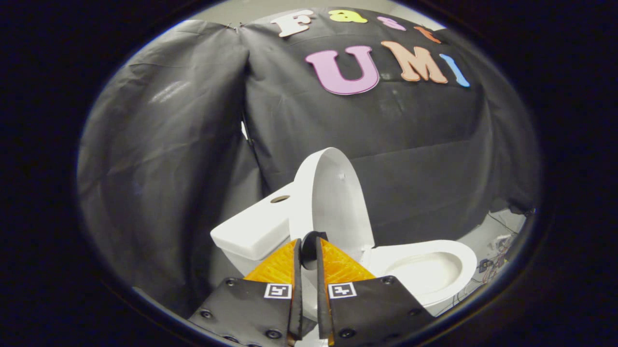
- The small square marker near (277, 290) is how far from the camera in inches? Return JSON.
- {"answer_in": 2.3}
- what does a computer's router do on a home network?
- Forwards traffic between devices and the internet
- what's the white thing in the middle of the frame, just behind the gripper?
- It's a white toilet with its lid up.
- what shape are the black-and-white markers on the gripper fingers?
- They're square.
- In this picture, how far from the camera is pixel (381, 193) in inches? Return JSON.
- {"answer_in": 25.6}
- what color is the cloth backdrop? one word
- Black
